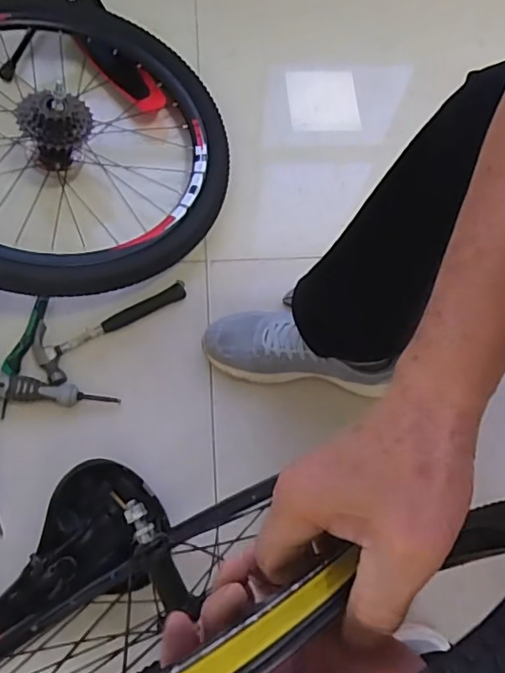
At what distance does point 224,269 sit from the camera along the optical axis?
32.98 inches

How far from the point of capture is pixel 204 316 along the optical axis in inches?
31.76

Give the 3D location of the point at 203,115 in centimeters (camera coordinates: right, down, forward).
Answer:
(-7.9, -35.1, 86.1)

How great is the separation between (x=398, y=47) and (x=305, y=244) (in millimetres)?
791

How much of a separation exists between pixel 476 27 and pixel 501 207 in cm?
137.7

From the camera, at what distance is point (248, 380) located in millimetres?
776

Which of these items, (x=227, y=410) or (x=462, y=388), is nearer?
(x=462, y=388)

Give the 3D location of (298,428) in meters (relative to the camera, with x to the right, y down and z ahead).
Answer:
(0.062, 0.124, 0.756)

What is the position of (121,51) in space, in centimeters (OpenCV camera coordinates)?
(-21.1, -45.7, 86.4)

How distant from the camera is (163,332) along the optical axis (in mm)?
790

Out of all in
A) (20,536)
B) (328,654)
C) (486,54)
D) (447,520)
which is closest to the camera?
(447,520)

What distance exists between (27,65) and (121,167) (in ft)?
0.836

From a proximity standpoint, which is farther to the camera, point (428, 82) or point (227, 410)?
point (428, 82)

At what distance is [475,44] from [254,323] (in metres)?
1.121

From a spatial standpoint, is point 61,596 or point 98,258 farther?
point 98,258

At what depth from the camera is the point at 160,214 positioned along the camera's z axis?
825 millimetres

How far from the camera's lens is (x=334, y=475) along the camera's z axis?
257 mm

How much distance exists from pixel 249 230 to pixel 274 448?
33.9cm

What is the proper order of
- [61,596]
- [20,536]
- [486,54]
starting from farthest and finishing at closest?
1. [486,54]
2. [20,536]
3. [61,596]

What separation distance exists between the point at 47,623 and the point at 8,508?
0.619ft

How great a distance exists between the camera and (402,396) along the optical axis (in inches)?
10.41

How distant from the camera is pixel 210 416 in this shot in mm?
751

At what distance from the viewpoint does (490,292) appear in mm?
256
